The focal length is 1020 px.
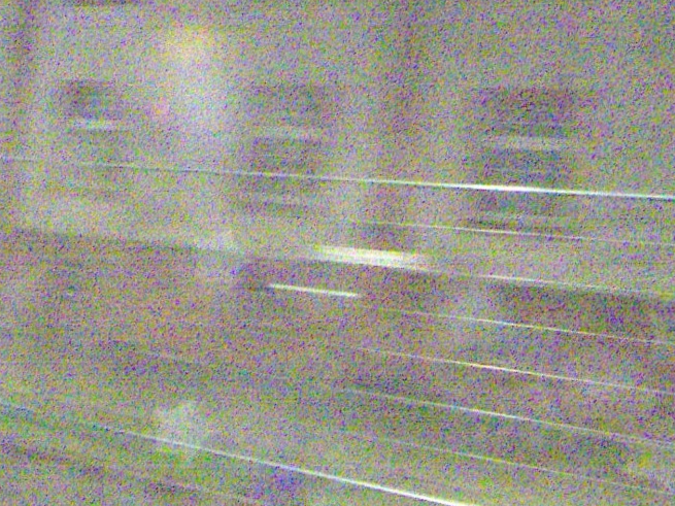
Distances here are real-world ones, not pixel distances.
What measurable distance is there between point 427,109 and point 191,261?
446 centimetres

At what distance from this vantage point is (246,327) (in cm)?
1609

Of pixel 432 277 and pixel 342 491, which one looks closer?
pixel 342 491

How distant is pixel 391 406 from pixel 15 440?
623cm

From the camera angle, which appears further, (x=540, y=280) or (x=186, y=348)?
(x=186, y=348)

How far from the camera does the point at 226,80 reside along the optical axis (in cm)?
1667

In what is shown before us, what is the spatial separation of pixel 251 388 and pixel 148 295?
5.56 meters

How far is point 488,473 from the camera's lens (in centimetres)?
808

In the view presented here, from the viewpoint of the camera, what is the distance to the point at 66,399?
8.69 m

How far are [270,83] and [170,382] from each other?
6602 millimetres

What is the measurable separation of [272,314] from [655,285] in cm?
560

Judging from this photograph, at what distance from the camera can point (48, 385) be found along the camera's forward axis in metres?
9.36

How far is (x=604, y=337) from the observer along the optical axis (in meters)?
14.0

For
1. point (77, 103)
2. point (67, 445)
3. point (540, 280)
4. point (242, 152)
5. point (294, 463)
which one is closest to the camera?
point (294, 463)

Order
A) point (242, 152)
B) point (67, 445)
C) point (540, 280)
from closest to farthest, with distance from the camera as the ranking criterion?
point (67, 445), point (540, 280), point (242, 152)

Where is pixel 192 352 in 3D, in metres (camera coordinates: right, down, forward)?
(-2.40, 1.58, 16.46)

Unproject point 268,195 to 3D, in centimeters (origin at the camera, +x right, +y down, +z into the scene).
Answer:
(-114, -88, 1637)

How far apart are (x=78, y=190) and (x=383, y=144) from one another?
5712mm

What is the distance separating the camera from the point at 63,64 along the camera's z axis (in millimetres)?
17992

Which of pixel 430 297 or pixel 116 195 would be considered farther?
pixel 116 195

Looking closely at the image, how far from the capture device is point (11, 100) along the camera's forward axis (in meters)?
18.5

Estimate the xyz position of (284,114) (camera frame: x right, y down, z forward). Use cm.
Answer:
(-89, -213, 1650)

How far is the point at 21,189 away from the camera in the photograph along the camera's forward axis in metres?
18.2
